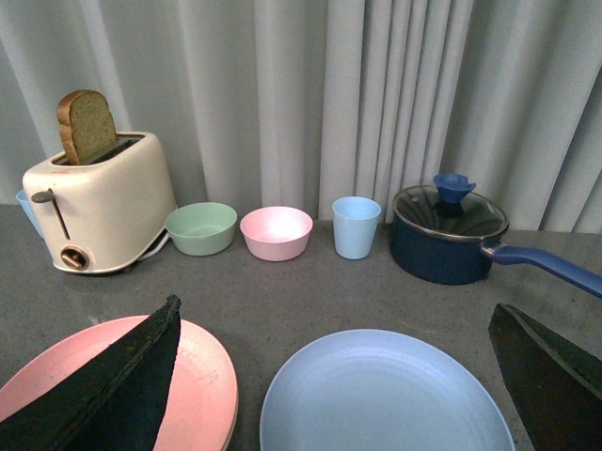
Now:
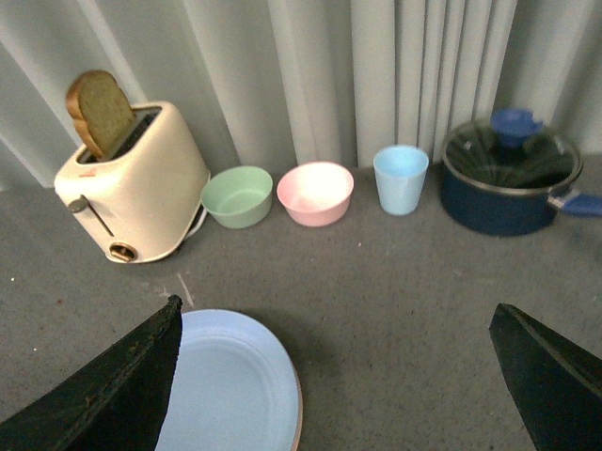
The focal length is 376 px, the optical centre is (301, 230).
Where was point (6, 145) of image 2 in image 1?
out of view
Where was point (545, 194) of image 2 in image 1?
[478, 241]
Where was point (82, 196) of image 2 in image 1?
[49, 190]
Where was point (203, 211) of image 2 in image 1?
[165, 236]
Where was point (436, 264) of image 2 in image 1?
[383, 301]
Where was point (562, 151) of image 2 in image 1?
[492, 212]
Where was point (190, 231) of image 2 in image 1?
[147, 253]
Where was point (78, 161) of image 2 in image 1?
[53, 162]
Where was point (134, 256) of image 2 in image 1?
[86, 265]
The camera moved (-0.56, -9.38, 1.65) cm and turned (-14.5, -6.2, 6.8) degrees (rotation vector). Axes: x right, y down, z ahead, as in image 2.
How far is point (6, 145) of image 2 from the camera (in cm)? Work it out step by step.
Same point in image 1: out of view, so can't triangulate
Depth ≈ 68.7 cm
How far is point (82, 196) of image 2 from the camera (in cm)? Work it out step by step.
Same point in image 1: (49, 190)
Lens distortion: small
Without the rotation = (49, 190) rotated by (14.5, 6.2, -6.8) degrees = (85, 123)
Parallax in y = 123 − 196 = -73 px
Pixels from centre = 123 − 230 = -107 px
Depth = (focal length × move down − pixels from centre × move ahead) ÷ parallax = (376 × (-9.38) − (-107) × 1.65) ÷ (-73) = (-3526.88 − (-176.55)) ÷ (-73) = -3350.33 ÷ (-73) = 45.9 cm
